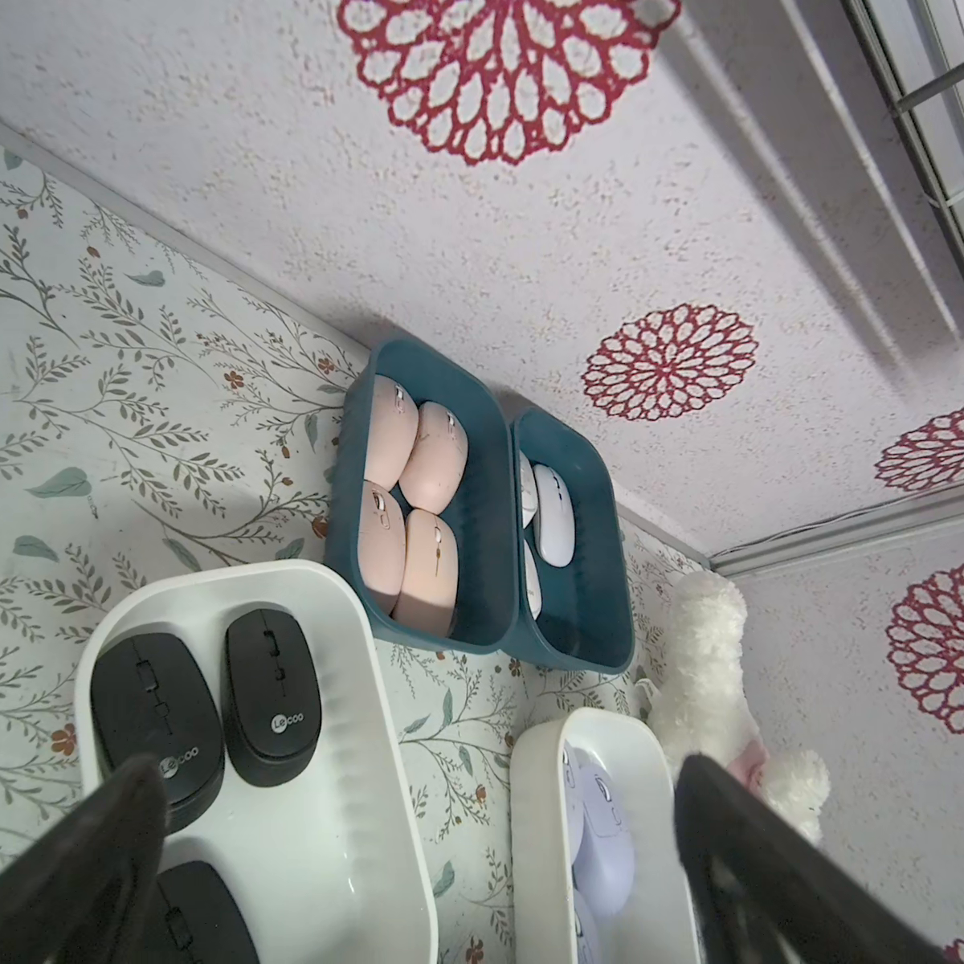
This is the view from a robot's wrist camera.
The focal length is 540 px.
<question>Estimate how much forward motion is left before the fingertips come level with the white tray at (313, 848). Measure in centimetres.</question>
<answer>13.9 centimetres</answer>
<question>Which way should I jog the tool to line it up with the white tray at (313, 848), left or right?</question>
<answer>Left</answer>
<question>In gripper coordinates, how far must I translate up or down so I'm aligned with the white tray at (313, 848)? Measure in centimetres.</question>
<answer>Down by 25.6 centimetres</answer>
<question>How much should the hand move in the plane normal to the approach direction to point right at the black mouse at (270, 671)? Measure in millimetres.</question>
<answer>Left by 98 millimetres and down by 163 millimetres</answer>
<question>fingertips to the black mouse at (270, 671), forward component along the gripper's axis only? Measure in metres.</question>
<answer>0.185 metres</answer>
